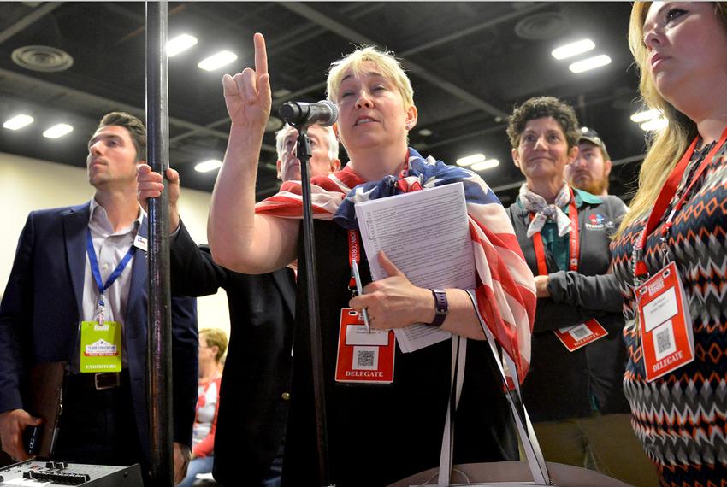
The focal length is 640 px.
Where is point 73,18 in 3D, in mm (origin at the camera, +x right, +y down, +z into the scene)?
(-2128, -1656, 4695)

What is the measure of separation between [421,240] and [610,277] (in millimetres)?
1025

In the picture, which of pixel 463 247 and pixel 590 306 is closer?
pixel 463 247

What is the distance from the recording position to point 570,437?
207 cm

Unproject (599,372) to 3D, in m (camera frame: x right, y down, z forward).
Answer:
(0.77, 0.42, 2.08)

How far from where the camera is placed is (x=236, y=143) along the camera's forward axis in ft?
3.95

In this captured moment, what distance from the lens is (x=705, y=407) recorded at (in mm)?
1002

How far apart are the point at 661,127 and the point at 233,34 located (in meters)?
4.18

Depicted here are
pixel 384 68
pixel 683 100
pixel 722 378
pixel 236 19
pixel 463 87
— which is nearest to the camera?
pixel 722 378

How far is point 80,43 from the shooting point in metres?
4.98

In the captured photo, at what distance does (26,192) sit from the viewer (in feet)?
22.5

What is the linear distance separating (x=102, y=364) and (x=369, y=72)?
123 centimetres

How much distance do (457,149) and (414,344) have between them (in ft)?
21.9

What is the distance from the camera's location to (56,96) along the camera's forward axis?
5.95 m

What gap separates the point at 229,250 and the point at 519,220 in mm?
1416

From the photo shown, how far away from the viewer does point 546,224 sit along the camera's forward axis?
2342mm

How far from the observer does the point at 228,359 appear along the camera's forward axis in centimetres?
205

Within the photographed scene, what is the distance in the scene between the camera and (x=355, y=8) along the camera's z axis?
4742 millimetres

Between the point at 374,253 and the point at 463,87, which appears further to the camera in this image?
the point at 463,87

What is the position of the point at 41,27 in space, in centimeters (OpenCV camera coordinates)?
(-239, -161, 475)

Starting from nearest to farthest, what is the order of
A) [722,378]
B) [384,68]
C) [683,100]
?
[722,378], [683,100], [384,68]

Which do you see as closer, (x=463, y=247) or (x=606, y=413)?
(x=463, y=247)

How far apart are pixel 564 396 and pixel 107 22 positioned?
4.28 m
